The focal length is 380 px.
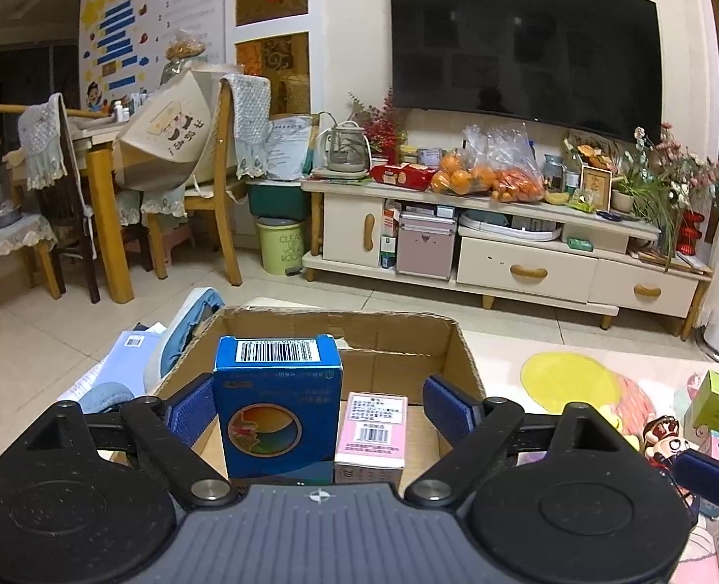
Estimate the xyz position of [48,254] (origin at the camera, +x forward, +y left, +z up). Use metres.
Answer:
(1.343, 1.394, 0.175)

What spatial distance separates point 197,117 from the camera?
1263 mm

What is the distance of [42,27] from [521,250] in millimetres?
4263

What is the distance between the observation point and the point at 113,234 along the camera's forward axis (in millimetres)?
1333

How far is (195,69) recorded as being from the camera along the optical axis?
1179 millimetres

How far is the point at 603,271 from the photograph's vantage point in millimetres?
1130

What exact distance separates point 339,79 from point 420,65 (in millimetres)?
360

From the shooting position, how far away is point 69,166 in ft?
3.71

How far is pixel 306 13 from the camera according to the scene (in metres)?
1.37

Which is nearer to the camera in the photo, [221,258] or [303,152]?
[303,152]

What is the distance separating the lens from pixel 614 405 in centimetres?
36.8

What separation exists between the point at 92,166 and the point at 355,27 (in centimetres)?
119.5

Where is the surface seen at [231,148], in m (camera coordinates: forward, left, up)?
(1.394, 0.491, 0.562)

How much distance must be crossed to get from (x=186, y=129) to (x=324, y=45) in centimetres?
68.4

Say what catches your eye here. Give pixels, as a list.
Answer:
- cardboard box (463, 360)

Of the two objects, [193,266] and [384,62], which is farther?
[193,266]

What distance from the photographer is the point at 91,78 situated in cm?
192.4

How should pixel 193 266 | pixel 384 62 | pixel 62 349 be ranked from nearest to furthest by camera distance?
pixel 62 349 → pixel 384 62 → pixel 193 266
